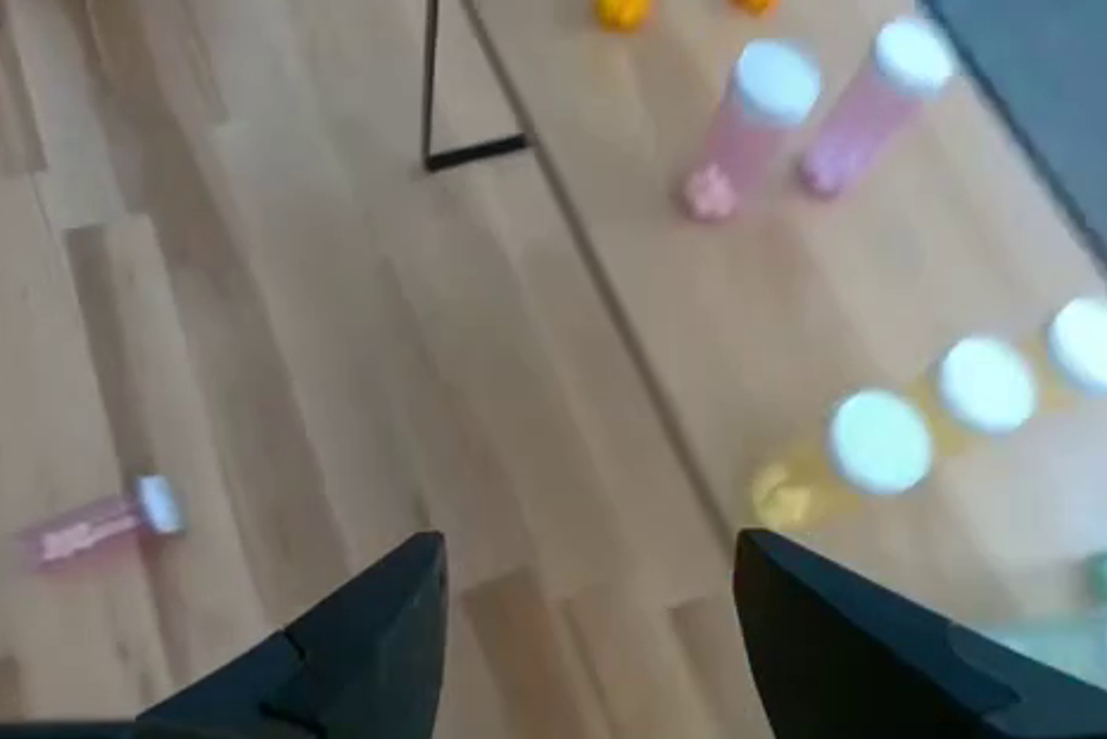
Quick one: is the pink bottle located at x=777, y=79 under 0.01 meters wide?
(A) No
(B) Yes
A
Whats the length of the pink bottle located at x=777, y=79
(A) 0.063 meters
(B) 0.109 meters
A
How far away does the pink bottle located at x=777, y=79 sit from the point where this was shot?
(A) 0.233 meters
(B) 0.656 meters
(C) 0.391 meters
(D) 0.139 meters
A
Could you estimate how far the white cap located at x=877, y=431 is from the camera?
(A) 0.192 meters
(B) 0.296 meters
A
